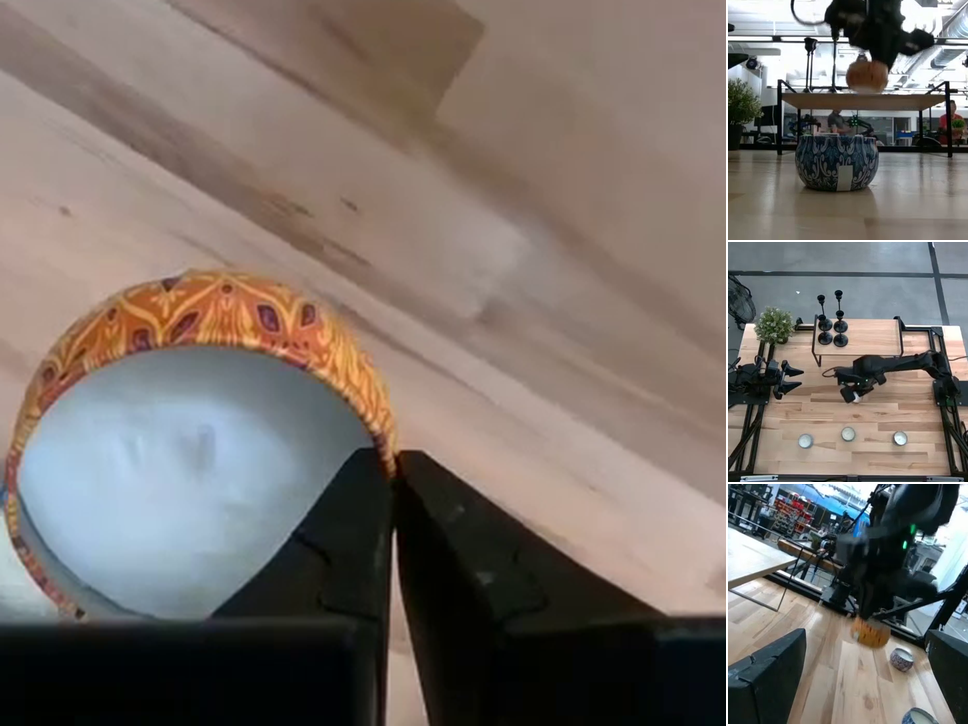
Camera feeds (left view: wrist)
The camera is separated from the orange patterned candle cup at (x=189, y=473) by 0.11 m.
The camera is separated from the spot at pixel (x=212, y=267) by 0.23 m.
The camera is separated from the spot at pixel (x=681, y=451) by 0.25 m.
The camera is separated from the spot at pixel (x=90, y=71) by 0.20 m.
The camera is separated from the spot at pixel (x=208, y=42) by 0.20 m.
The camera is separated from the spot at pixel (x=673, y=25) by 0.20 m.
For the spot at pixel (x=69, y=239) versus the spot at pixel (x=440, y=495), the deeper object is the spot at pixel (x=69, y=239).
